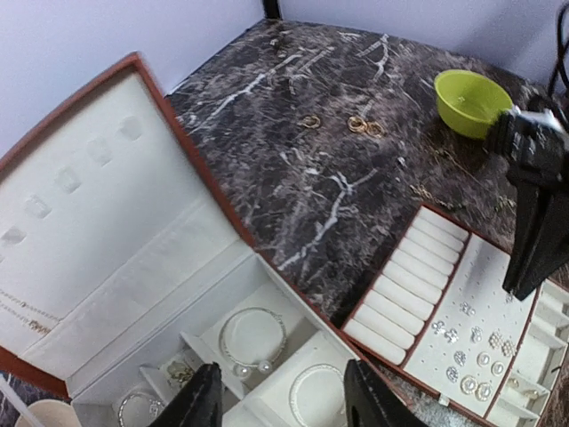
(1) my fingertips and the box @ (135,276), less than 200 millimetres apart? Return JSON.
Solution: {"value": true}
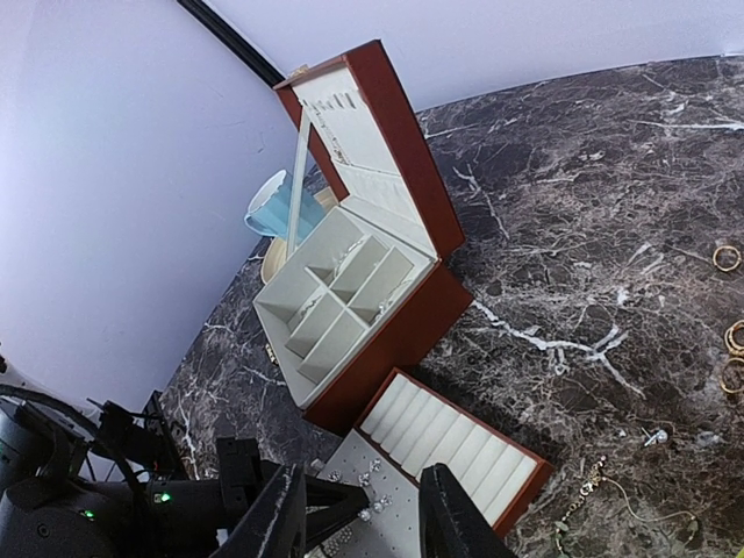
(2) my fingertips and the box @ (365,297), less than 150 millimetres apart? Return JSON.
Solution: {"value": false}
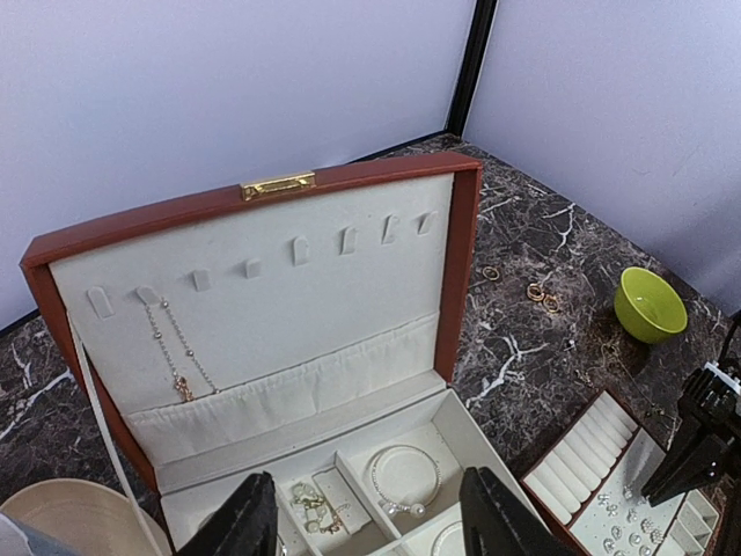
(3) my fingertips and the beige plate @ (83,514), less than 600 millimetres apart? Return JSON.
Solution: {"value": true}
